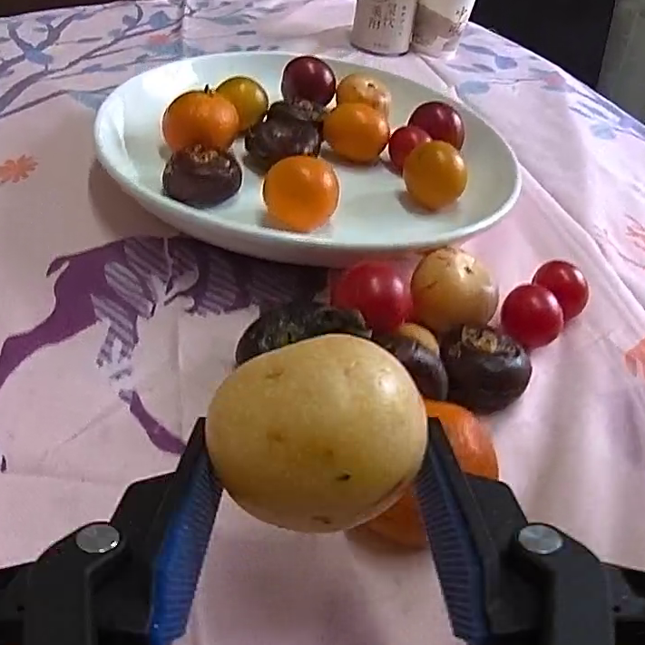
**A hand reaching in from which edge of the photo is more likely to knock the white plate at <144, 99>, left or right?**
Left.

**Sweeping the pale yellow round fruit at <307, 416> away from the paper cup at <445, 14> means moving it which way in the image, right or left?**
Left.

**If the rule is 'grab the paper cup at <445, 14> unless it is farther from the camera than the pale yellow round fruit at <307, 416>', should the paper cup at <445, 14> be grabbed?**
No.

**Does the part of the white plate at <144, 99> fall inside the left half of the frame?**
Yes.

